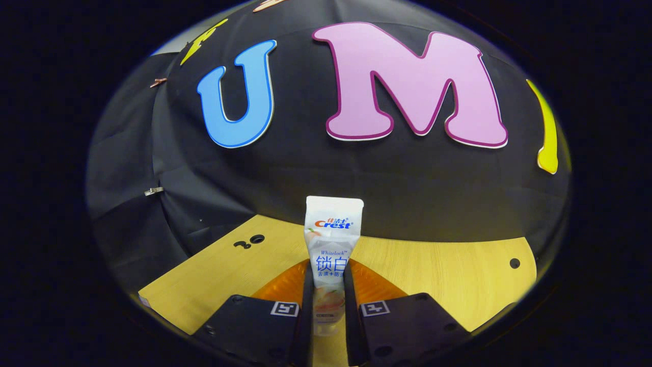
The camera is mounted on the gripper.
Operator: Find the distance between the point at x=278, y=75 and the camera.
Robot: About 0.245 m
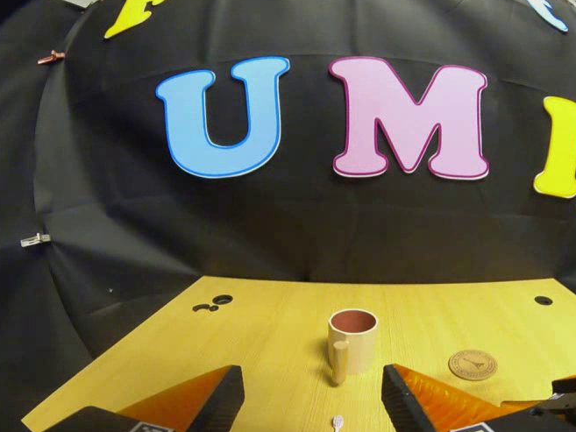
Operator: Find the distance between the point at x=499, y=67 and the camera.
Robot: About 0.426 m
